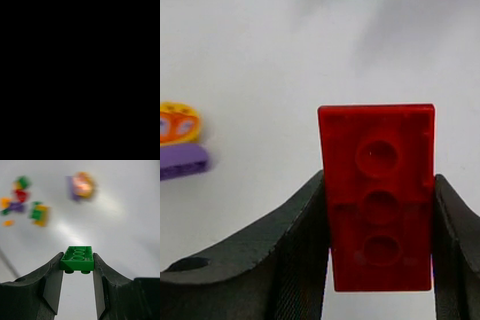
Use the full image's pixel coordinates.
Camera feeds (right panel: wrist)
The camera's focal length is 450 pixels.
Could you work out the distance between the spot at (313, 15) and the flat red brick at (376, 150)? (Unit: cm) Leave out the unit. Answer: 44.7
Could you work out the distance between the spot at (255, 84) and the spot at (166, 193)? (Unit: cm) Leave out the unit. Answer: 14.0
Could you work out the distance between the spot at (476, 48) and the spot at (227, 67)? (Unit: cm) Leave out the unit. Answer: 34.0
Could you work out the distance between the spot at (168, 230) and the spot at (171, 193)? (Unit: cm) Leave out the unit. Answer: 3.2
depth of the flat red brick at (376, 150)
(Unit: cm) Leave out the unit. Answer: 12.4
